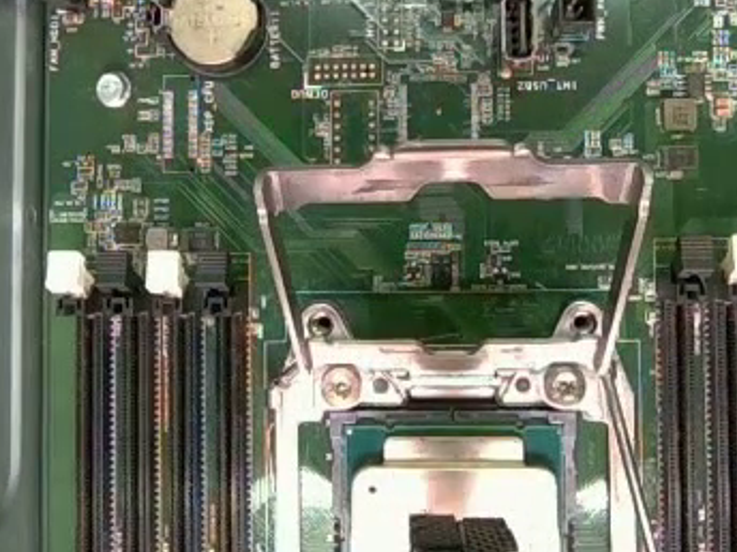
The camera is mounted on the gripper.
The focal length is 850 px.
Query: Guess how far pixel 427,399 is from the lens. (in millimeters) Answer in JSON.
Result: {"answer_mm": 179}
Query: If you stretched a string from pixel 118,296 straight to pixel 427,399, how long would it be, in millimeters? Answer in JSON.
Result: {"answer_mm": 66}
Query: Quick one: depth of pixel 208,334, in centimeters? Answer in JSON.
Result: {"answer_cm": 18.5}
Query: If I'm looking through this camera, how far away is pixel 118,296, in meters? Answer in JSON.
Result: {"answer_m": 0.174}
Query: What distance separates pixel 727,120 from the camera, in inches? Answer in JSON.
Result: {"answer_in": 6.9}
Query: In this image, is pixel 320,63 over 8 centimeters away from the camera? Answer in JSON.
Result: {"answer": true}
